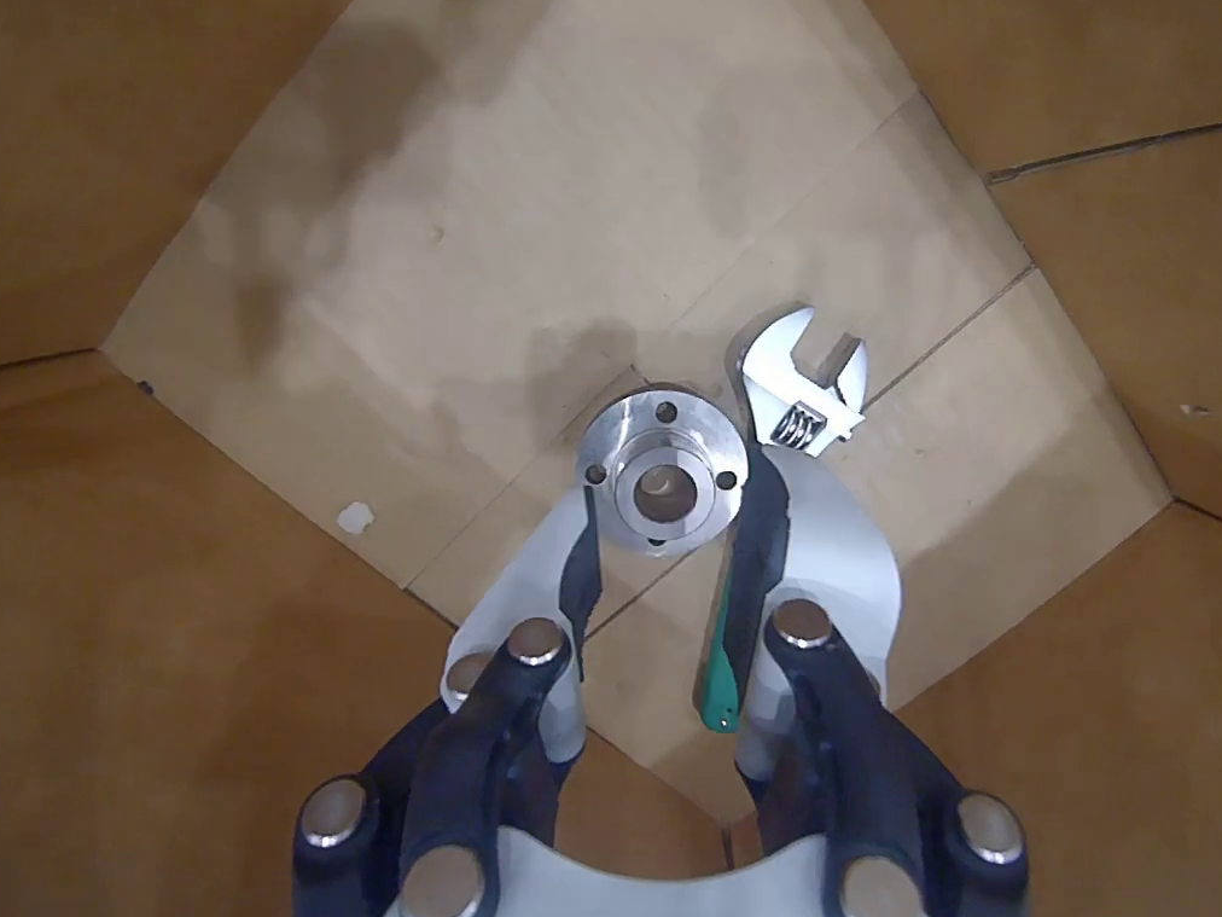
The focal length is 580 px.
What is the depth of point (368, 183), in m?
0.155
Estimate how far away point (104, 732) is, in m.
0.107
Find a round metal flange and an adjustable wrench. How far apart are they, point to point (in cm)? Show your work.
Round metal flange: at (659, 472), depth ≈ 17.8 cm
Adjustable wrench: at (801, 388), depth ≈ 17.8 cm
Difference across the image ≈ 5.1 cm
Depth difference = 17.8 - 17.8 = 0.0 cm
Distance = sqrt(difference across the image^2 + depth difference^2) = sqrt(5.1^2 + 0.0^2) = 5.1 cm
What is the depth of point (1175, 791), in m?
0.151
